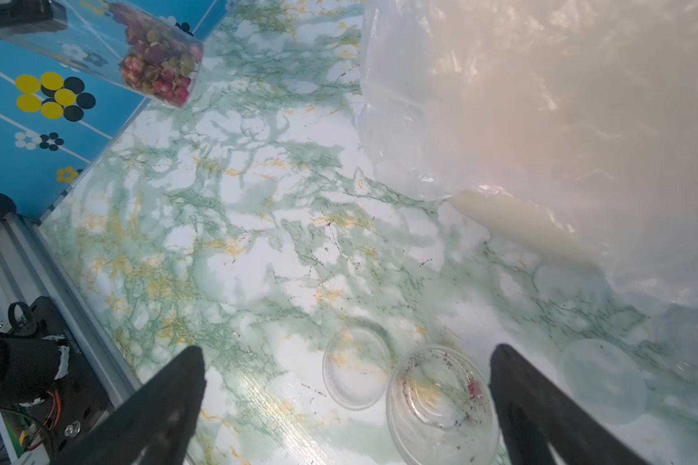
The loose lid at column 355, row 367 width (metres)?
0.067 metres
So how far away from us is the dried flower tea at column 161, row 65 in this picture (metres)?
0.236 metres
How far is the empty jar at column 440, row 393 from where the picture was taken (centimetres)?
27.0 centimetres
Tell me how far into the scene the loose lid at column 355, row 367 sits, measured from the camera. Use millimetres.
294 millimetres
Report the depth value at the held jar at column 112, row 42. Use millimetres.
216 millimetres
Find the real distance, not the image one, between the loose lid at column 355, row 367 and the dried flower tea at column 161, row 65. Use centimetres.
30.5 centimetres
